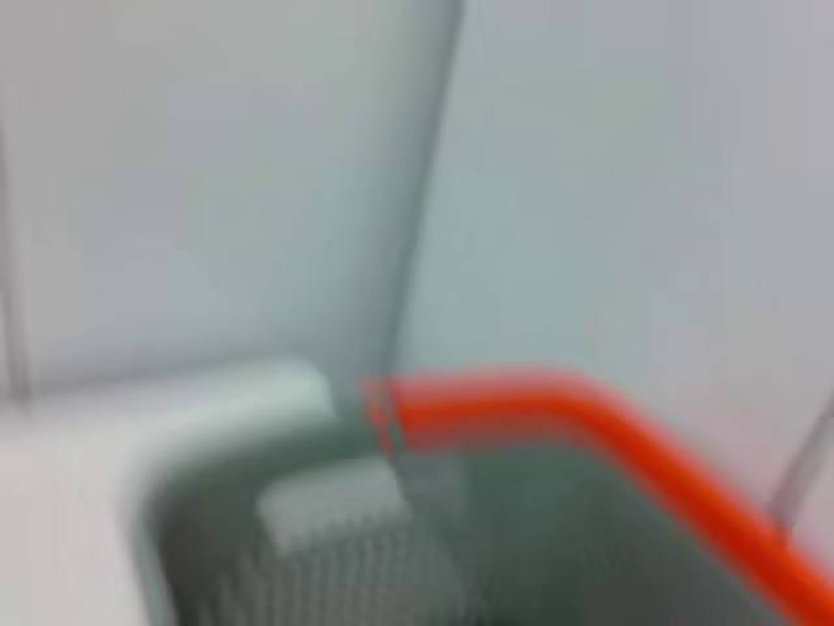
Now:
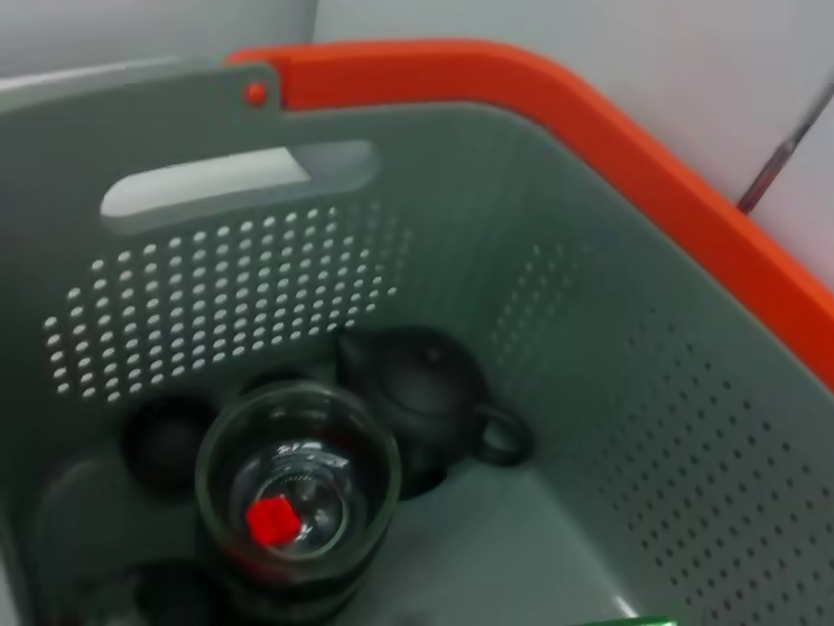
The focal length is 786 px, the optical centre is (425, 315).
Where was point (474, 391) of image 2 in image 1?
out of view
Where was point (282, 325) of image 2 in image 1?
out of view
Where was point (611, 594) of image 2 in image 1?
out of view
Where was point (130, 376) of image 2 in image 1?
out of view
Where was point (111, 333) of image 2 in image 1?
out of view
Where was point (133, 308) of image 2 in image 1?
out of view
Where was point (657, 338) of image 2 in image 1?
out of view
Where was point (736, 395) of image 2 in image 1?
out of view
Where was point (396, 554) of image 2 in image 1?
out of view
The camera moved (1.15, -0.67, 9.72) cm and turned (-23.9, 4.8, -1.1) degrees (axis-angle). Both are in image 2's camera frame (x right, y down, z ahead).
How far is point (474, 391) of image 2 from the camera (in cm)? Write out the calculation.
In image 1: out of view, so can't triangulate
Estimated depth ≈ 39.3 cm
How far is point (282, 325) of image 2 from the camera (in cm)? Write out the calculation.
In image 1: out of view, so can't triangulate
Estimated depth ≈ 39.0 cm
